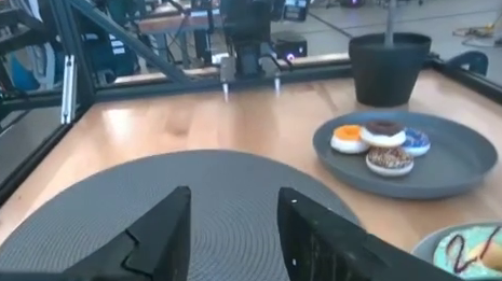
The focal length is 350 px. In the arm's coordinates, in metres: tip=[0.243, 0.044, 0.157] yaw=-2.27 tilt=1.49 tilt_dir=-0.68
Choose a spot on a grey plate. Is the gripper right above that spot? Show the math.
Grey plate: at (457, 163)
Where the gripper would land: below the image
Offset right in the image: about 0.259 m
Offset up in the image: about 0.264 m
Image right, in the arm's axes = (cos(yaw), sin(yaw)) = (cos(-2.27), sin(-2.27)) = (-0.644, -0.765)
Image up, in the arm's axes = (-sin(yaw), cos(yaw)) = (0.765, -0.644)
Move = offset right * image right + offset up * image up = 0.259 * (-0.644, -0.765) + 0.264 * (0.765, -0.644) = (0.035, -0.368) m
Goal = tip + move = (0.243, 0.044) + (0.035, -0.368) = (0.278, -0.324) m
Distance to move = sqrt(0.035^2 + (-0.368)^2) = 0.370 m
Lined up (within 0.02 m)? 0.370 >= 0.02, so no
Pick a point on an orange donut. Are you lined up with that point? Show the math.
Orange donut: at (347, 131)
Where the gripper would land: below the image
Offset right in the image: about 0.158 m
Offset up in the image: about 0.331 m
Image right, in the arm's axes = (cos(yaw), sin(yaw)) = (cos(-2.27), sin(-2.27)) = (-0.644, -0.765)
Image up, in the arm's axes = (-sin(yaw), cos(yaw)) = (0.765, -0.644)
Move = offset right * image right + offset up * image up = 0.158 * (-0.644, -0.765) + 0.331 * (0.765, -0.644) = (0.151, -0.334) m
Goal = tip + move = (0.243, 0.044) + (0.151, -0.334) = (0.394, -0.290) m
Distance to move = sqrt(0.151^2 + (-0.334)^2) = 0.367 m
Lined up (within 0.02 m)? 0.367 >= 0.02, so no
